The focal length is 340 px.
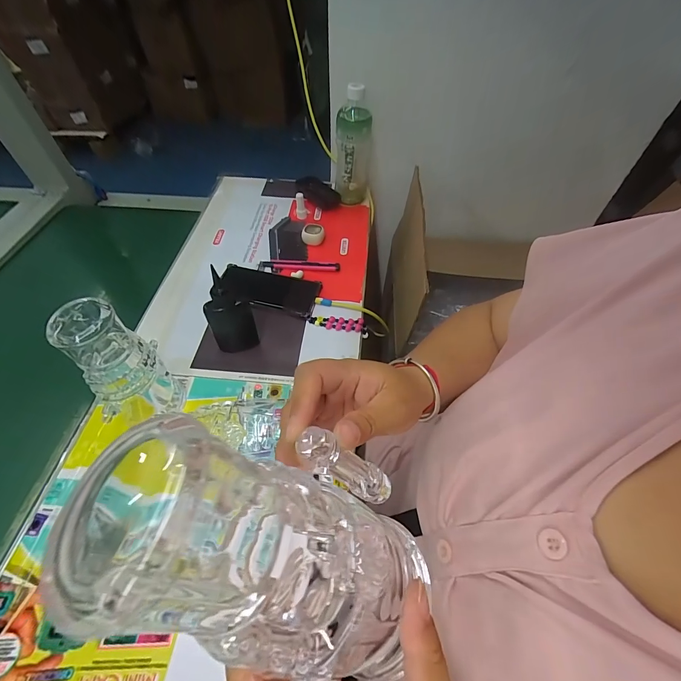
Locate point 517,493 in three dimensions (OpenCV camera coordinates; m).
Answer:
(0.110, 0.095, 0.214)

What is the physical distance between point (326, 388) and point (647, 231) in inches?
9.02

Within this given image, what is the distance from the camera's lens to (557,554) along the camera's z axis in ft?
0.606

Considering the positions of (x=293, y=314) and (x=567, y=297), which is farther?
(x=293, y=314)

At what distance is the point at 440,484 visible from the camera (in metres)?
0.261

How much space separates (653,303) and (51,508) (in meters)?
0.555

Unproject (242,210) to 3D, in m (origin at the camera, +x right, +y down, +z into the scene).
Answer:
(-0.199, -0.264, 0.697)

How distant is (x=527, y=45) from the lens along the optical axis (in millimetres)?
475

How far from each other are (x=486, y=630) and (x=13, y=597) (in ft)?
1.355

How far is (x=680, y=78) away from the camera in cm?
61.4

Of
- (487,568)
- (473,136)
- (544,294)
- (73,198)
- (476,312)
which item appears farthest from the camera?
(73,198)

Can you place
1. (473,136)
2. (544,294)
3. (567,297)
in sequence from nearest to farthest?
1. (567,297)
2. (544,294)
3. (473,136)

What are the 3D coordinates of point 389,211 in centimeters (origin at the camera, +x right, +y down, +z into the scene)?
(12.2, -31.8, 84.8)

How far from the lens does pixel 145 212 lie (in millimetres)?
792

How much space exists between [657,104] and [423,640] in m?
0.956

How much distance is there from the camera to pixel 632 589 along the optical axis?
6.16 inches

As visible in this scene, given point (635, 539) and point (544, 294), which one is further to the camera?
point (544, 294)

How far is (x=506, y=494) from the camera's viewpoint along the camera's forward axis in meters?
0.219

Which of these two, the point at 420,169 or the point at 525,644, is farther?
the point at 420,169

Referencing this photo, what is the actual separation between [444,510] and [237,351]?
353 mm

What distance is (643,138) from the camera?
70.8cm

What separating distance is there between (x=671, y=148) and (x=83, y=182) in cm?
174.2

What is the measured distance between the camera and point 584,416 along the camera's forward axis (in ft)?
0.662
